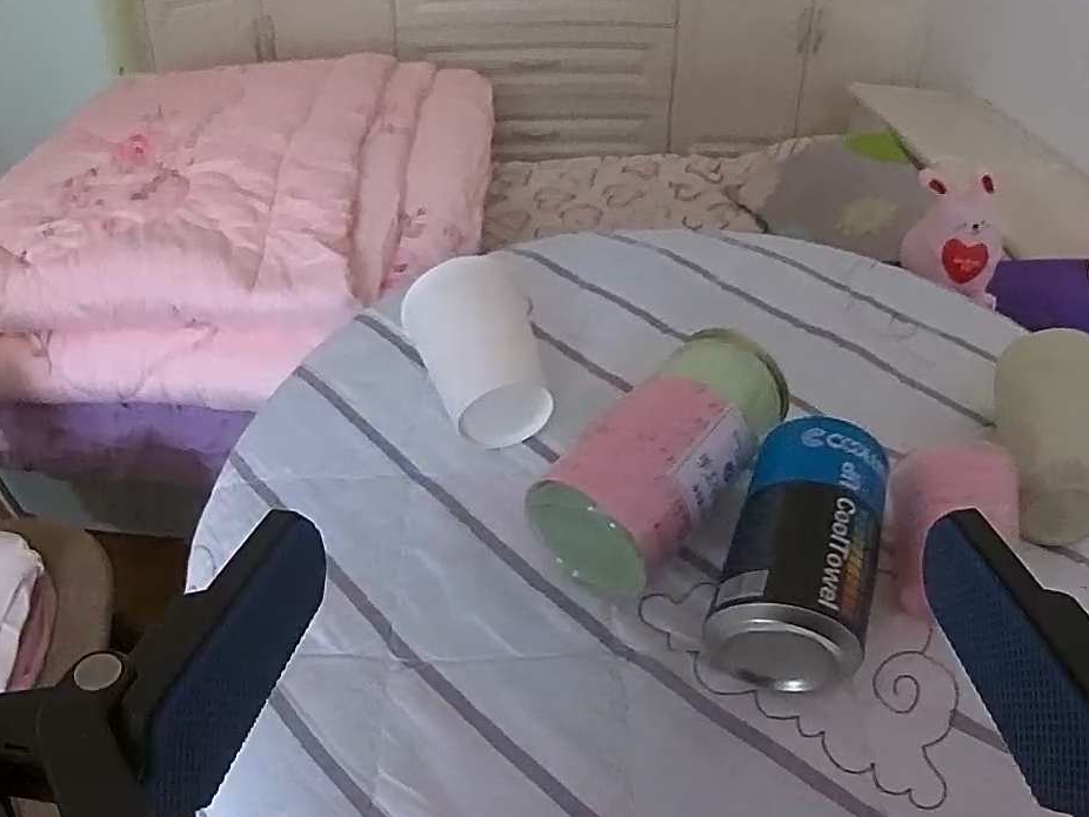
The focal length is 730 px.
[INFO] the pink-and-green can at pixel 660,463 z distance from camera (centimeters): 29.4
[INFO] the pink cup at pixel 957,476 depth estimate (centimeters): 29.5
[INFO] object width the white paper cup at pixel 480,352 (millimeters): 60
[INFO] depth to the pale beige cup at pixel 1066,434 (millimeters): 311
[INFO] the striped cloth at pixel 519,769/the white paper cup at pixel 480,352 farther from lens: white paper cup
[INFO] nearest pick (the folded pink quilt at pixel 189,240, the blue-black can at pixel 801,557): blue-black can
